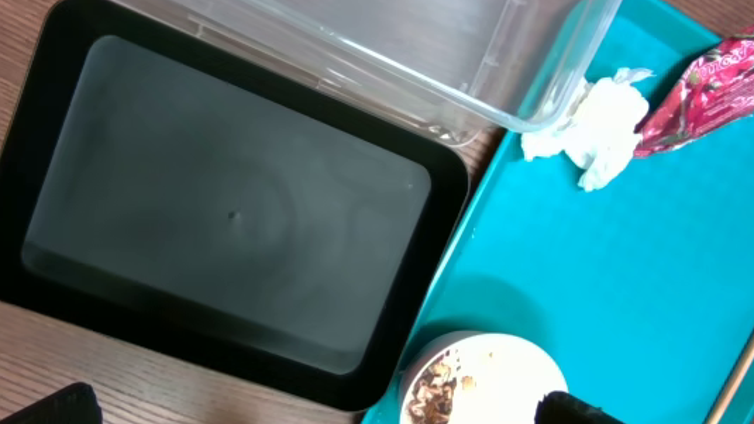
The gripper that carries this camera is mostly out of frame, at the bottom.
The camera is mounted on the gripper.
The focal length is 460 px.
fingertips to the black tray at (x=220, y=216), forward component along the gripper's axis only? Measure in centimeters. 22.2 centimeters.
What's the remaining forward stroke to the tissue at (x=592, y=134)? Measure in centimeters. 24.6 centimeters.
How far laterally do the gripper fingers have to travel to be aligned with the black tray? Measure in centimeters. Left: 6.9 centimeters.
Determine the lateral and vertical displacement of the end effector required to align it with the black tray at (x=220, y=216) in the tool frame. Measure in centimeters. Left: 6.9 centimeters / down: 4.7 centimeters.
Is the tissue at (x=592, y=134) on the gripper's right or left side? Right.
